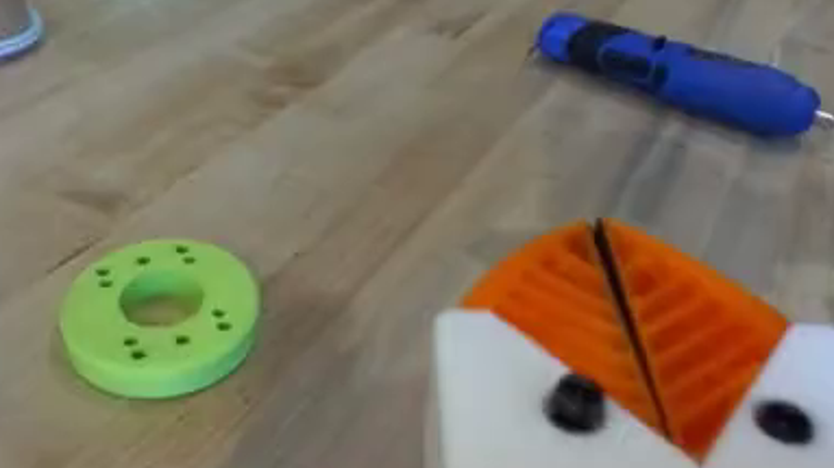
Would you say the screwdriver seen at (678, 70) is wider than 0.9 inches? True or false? true
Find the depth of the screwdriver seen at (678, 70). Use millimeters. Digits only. 566
